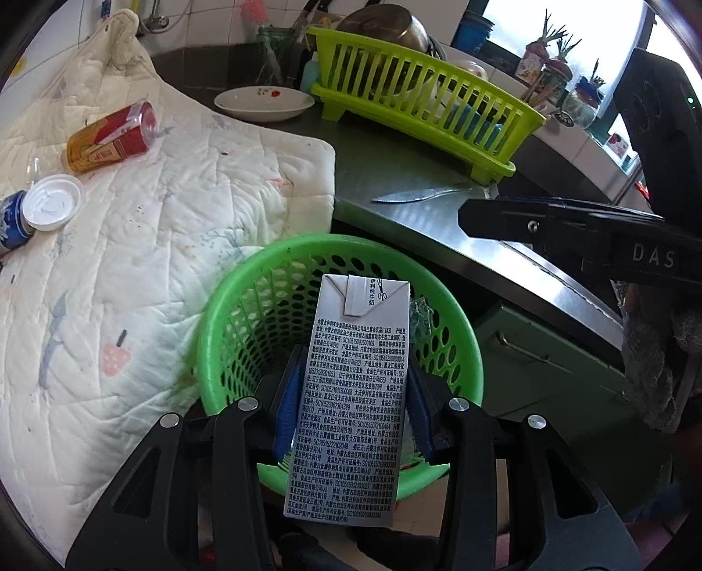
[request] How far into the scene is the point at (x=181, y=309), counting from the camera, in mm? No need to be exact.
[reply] About 184 mm.
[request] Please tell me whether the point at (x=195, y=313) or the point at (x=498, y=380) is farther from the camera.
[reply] the point at (x=498, y=380)
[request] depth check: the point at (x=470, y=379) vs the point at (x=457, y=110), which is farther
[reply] The point at (x=457, y=110) is further away.
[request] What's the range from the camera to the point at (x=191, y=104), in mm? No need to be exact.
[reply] It's roughly 321 mm from the lens.
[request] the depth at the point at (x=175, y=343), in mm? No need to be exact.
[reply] Around 181 mm.
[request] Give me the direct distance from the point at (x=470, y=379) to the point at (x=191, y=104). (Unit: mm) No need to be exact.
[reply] About 563 mm.
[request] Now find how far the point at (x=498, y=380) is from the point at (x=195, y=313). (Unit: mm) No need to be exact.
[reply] About 521 mm, straight-line.
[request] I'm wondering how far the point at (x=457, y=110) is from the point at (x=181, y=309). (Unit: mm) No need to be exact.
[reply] It comes to 458 mm.
